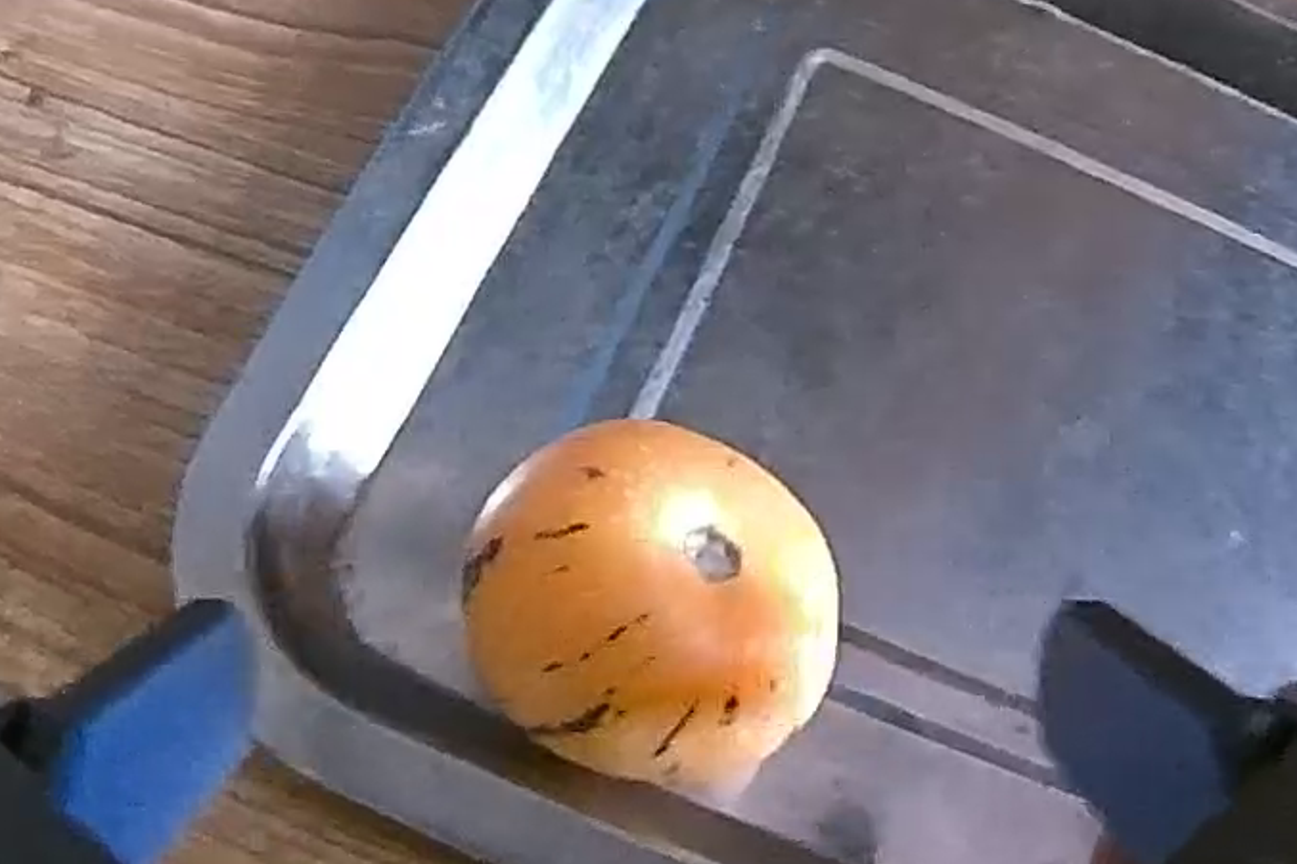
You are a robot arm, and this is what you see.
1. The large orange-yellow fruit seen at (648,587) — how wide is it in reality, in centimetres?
My estimate is 4.4 cm.
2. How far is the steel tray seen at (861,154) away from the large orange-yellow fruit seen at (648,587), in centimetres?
Around 10.6 cm, point to point.
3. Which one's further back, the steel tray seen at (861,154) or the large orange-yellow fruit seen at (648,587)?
Farther: the steel tray
